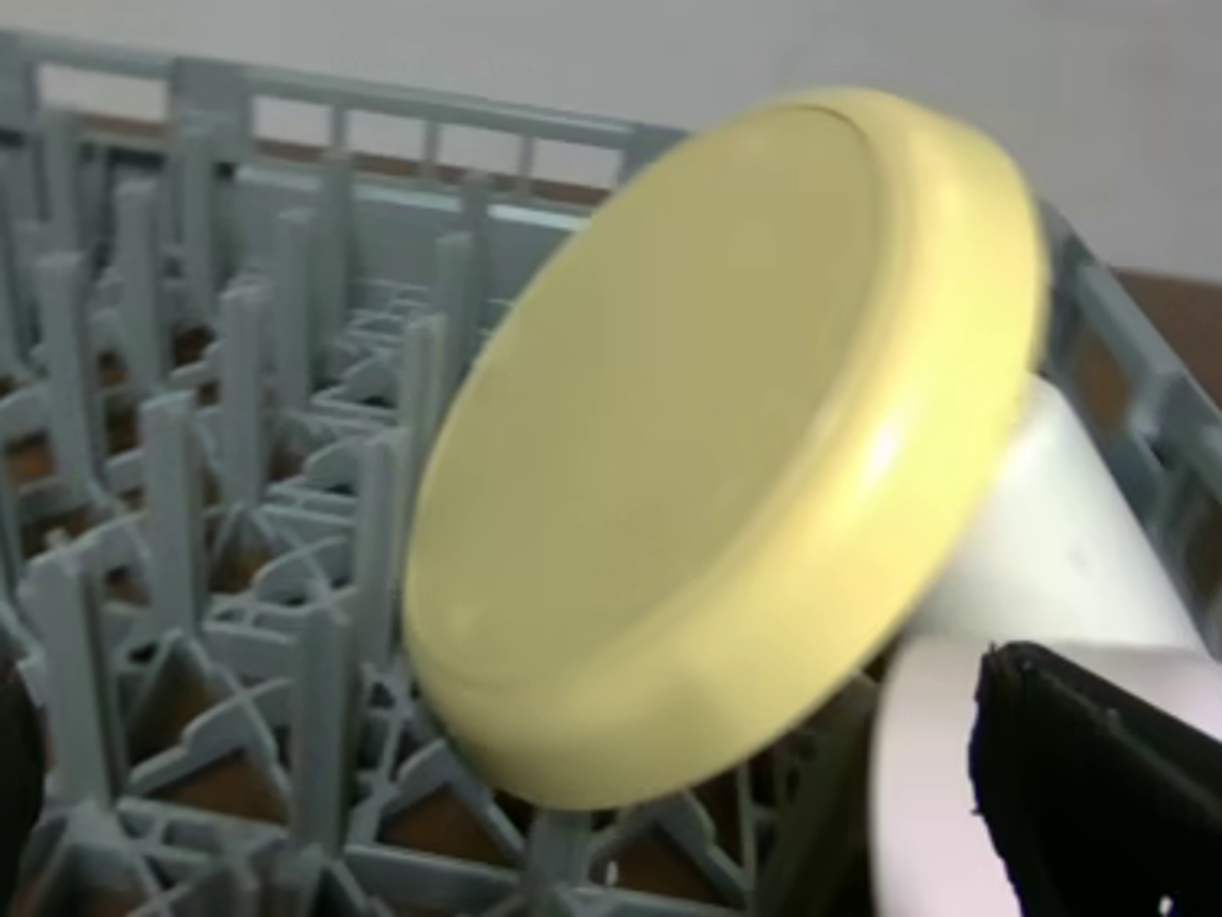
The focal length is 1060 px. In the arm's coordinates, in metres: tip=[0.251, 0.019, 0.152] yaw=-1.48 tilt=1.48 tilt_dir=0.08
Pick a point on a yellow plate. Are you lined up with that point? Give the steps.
Yellow plate: at (729, 427)
Where the gripper would land if lowered vertically: below the picture
Gap right in the picture ≈ 0.048 m
Gap up in the picture ≈ 0.095 m
Picture right, in the arm's axes = (cos(yaw), sin(yaw)) = (cos(-1.48), sin(-1.48)) = (0.091, -0.996)
Picture up, in the arm's axes = (-sin(yaw), cos(yaw)) = (0.996, 0.091)
Move = gap right × picture right + gap up × picture up = 0.048 × (0.091, -0.996) + 0.095 × (0.996, 0.091) = (0.099, -0.039) m
New position = tip + move = (0.251, 0.019) + (0.099, -0.039) = (0.350, -0.020) m
Length of the move = √(0.099² + (-0.039)²) = 0.106 m
Lined up (within 0.02 m)? 0.106 ≥ 0.02, so no
